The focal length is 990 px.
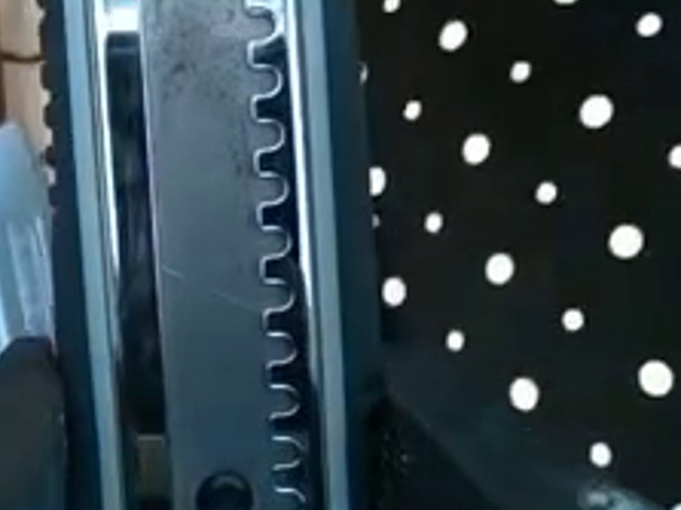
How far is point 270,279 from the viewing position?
91mm

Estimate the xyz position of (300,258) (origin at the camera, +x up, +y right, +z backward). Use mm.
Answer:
(0, -4, -91)

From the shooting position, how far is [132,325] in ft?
0.29

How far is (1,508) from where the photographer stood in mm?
67

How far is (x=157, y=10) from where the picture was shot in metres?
0.09

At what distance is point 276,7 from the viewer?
9.0cm

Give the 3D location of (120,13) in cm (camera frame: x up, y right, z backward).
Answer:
(2.2, -2.0, -8.8)

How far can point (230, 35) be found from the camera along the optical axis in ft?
0.29

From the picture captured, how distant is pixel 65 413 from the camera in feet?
0.29

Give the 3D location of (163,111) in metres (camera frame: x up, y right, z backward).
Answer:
(0.013, -0.016, -0.089)

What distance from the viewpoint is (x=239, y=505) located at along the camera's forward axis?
90 mm

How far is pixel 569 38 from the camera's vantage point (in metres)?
0.22
